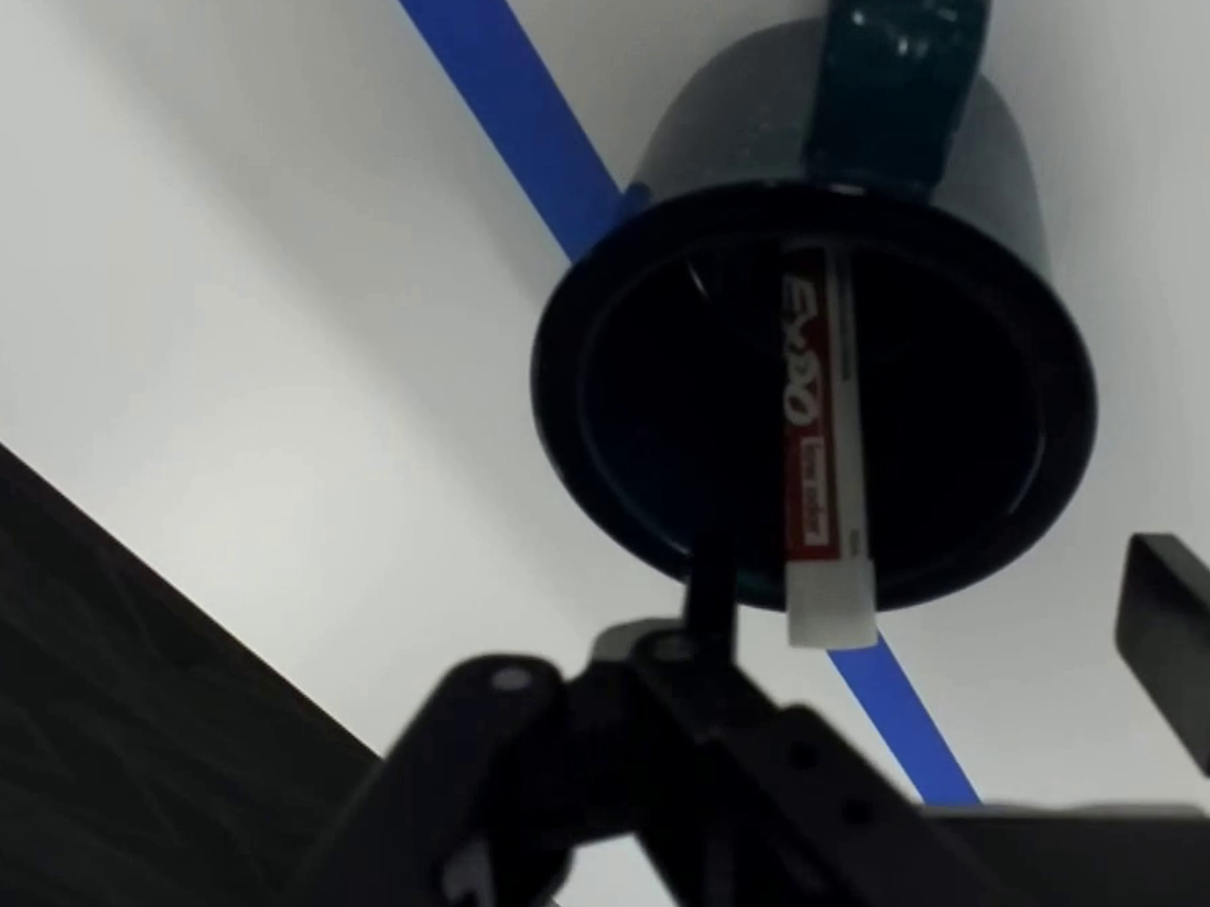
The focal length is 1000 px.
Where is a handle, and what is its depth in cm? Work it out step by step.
Location: (903, 44)
Endpoints: (821, 67), (968, 92)
Apparent span = √((968 − 821)² + (92 − 67)²) = 149 px
True span ≈ 2.3 cm
Depth = focal length × true span / apparent span = 1000 × 2.3 / 149 = 15.4 cm
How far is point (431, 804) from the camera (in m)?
0.094
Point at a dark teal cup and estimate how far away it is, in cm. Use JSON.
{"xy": [837, 139], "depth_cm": 15.8}
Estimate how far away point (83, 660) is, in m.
2.111
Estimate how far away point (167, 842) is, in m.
2.639
